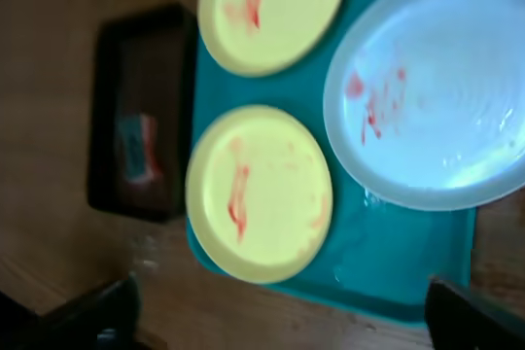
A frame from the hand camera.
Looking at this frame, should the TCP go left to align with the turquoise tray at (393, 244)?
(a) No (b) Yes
a
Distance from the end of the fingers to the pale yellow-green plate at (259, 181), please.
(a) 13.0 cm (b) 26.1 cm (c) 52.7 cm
b
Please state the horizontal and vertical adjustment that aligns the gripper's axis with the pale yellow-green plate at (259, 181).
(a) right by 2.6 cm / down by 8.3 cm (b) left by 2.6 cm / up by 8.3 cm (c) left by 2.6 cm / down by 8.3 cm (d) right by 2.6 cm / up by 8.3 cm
c
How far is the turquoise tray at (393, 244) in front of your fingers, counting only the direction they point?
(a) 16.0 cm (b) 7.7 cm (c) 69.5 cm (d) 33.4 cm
a
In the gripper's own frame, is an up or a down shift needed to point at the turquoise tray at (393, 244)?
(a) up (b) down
b
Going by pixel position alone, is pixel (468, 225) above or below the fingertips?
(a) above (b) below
a
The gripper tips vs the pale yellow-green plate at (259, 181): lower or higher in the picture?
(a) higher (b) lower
b
